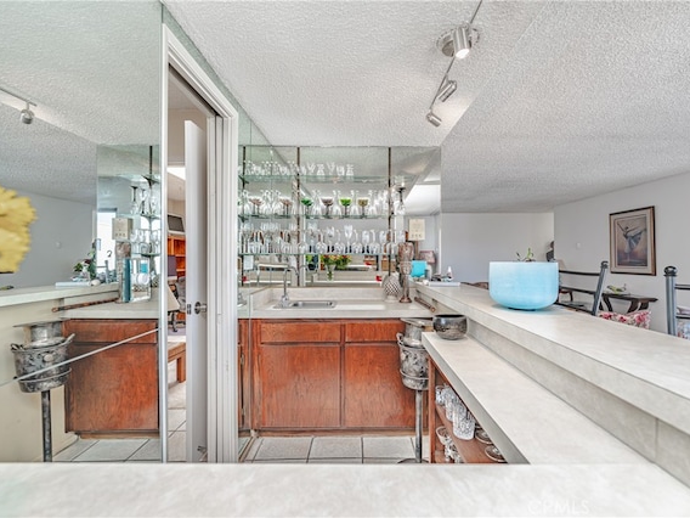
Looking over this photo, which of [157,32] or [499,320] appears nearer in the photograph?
[499,320]

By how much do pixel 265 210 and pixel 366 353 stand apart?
1571 mm

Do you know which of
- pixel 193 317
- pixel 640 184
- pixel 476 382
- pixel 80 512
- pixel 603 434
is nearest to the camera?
pixel 80 512

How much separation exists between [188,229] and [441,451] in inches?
77.0

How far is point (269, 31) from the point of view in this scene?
1505mm

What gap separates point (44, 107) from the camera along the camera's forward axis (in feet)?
2.90

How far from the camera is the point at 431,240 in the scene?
624 centimetres

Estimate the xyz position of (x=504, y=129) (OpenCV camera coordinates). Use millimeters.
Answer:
(1467, -1181, 2652)

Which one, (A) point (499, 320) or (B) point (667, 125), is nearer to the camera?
(A) point (499, 320)

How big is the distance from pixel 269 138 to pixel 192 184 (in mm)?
1093

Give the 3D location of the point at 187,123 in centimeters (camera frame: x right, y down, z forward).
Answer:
(-100, -87, 199)

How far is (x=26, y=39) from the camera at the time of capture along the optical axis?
2.80 ft

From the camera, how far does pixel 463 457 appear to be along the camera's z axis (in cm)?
110

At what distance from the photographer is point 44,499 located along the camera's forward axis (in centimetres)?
55

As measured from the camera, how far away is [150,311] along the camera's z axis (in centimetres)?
131

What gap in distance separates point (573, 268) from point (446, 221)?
3.31 m

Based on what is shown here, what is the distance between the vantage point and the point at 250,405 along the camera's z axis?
7.47 feet

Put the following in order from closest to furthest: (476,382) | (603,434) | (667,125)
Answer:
(603,434) → (476,382) → (667,125)

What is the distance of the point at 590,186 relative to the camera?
16.5 ft

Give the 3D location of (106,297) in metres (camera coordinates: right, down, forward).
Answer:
(-0.83, 0.13, 1.10)

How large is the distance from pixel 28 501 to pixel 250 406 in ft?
6.11

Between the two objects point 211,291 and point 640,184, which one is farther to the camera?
point 640,184

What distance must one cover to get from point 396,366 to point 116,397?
1.68m
